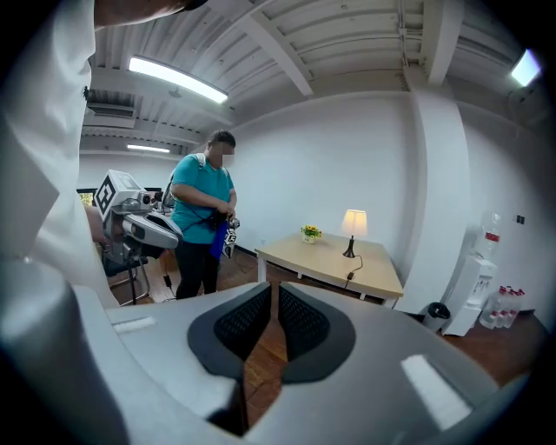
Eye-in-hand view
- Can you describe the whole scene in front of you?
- I'm in an indoor room with white walls, a brown floor and bright ceiling lights, and my gripper's dark-padded jaws are in the foreground. A person in a teal shirt stands on the left looking down, near some white equipment with a black-and-white marker on it. A light wooden table holds a lit lamp and a small plant with yellow flowers, and a water dispenser stands on the right beside some large bottles.
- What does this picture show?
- It shows a white-walled room seen past my gripper's jaws, with a person standing near a wooden table and a water dispenser off to the right.
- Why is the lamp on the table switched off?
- The lamp on the table is actually switched on, with its shade glowing.
- So how far away from us is the lamp located at 354,223 in this picture?
- 2.7 feet
- Tell me how far into the scene the point at 261,106 sits, measured from the camera.
- 6.2 feet
